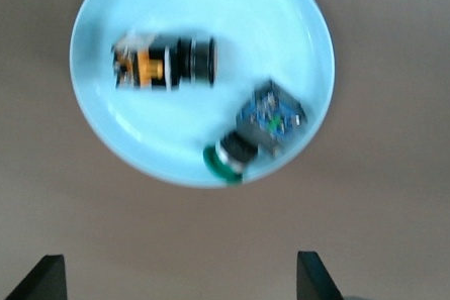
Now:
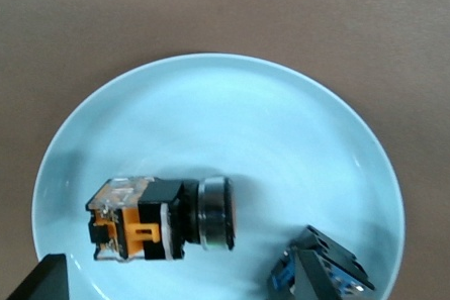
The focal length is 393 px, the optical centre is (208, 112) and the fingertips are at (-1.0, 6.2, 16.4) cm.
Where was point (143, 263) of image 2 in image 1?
[149, 93]
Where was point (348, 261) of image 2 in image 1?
[292, 102]
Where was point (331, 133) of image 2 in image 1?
[291, 10]
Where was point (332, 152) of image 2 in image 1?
[291, 25]
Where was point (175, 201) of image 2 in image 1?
[174, 50]
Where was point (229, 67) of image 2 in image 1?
out of view
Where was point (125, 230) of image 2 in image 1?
[139, 69]
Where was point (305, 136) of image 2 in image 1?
[273, 11]
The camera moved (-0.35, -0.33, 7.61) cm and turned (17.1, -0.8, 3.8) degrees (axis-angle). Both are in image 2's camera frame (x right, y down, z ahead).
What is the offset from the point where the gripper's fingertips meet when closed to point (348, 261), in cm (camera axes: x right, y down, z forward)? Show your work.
Match in image 1: (292, 102)
Lens distortion: small
Corrected for the turn = (292, 102) rotated by (-17.1, 0.8, -3.8) degrees = (304, 216)
Shift in y = 216 − 261 = -45 px
Pixels from centre = 216 − 112 = 104 px
Depth = (focal length × move down − pixels from centre × move ahead) / shift = (393 × (-0.33) − 104 × 7.61) / (-45) = (-129.69 − 791.44) / (-45) = -921.13 / (-45) = 20.5 cm
Right of the camera = (x − centre x) × depth / focal length = (348 − 208) × 20.5 / 393 = 7.3 cm
Down from the camera = (y − centre y) × depth / focal length = (261 − 112) × 20.5 / 393 = 7.8 cm
From the fingertips = (right, down, depth) − fingertips = (7.3, 7.8, 20.5) − (-1.0, 6.2, 16.4) = (8.3, 1.6, 4.1) cm
Is that point where the fingertips would close? no
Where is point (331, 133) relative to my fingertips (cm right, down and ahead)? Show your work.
Match in image 1: (291, 10)
Lens distortion: small
Corrected for the turn = (291, 10) rotated by (-17.1, 0.8, -3.8) degrees = (291, 124)
Shift in x = 291 − 331 = -40 px
Pixels from centre = 291 − 208 = 83 px
Depth = (focal length × move right − pixels from centre × move ahead) / shift = (393 × (-0.35) − 83 × 7.61) / (-40) = (-137.55 − 631.63) / (-40) = -769.18 / (-40) = 19.2 cm
Right of the camera = (x − centre x) × depth / focal length = (331 − 208) × 19.2 / 393 = 6.0 cm
Down from the camera = (y − centre y) × depth / focal length = (133 − 112) × 19.2 / 393 = 1.0 cm
From the fingertips = (right, down, depth) − fingertips = (6.0, 1.0, 19.2) − (-1.0, 6.2, 16.4) = (7.0, -5.2, 2.8) cm
Is that point where the fingertips would close? no
